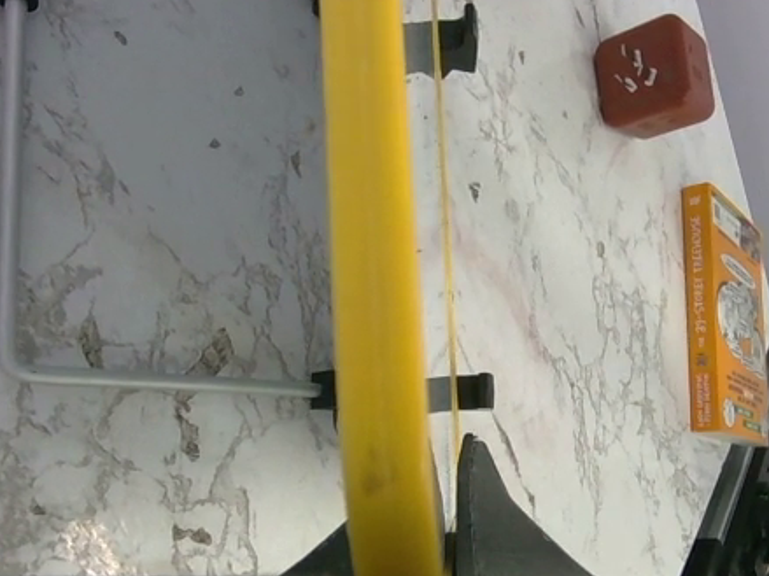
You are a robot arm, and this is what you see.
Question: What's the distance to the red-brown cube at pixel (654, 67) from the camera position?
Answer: 421 millimetres

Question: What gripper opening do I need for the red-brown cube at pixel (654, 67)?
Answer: 72 millimetres

